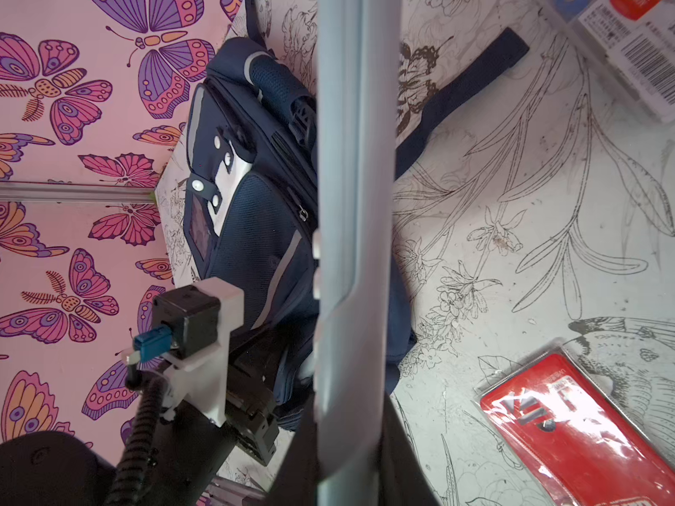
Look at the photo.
> Quick one: the backpack strap at (457, 92) nearer the lens than the barcode label at (660, 65)?
no
> Now find how far the barcode label at (660, 65) is from the backpack strap at (457, 92). (Unit: inches)
4.5 inches
> For pixel (93, 377) and pixel (581, 432), which is farther from the camera?
pixel (93, 377)
> How far is pixel (578, 263) located from pixel (526, 277) in inches?
1.3 inches
> How big is the depth gap between pixel (526, 277) and pixel (357, 402) in inches?
5.9 inches
> Pixel (578, 263) — depth in inches?
7.5 inches
> Estimate how far pixel (93, 377) lies from pixel (581, 432) in the physical scene. (Unit: inches)
34.4 inches
